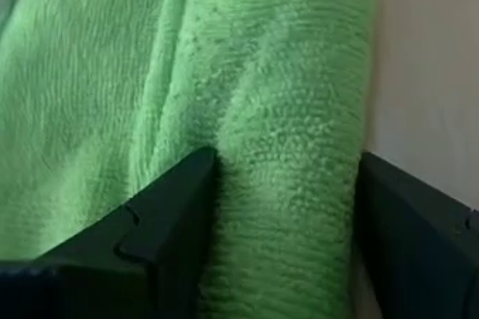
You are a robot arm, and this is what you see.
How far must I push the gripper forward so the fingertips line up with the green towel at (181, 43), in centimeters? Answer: Still 2.1 centimeters.
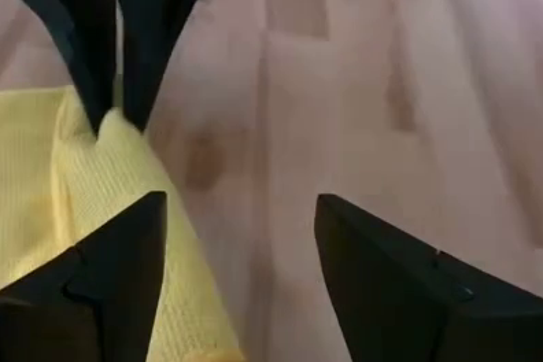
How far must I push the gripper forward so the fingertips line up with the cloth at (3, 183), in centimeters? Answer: Still 7.5 centimeters.
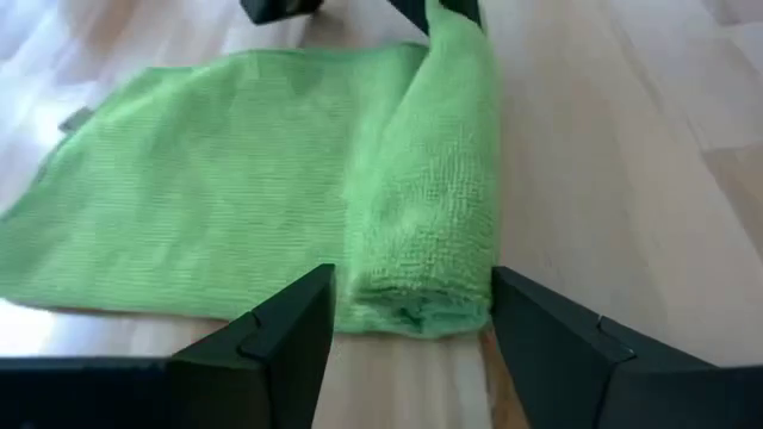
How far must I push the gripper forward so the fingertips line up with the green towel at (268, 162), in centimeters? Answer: Still 7.7 centimeters.
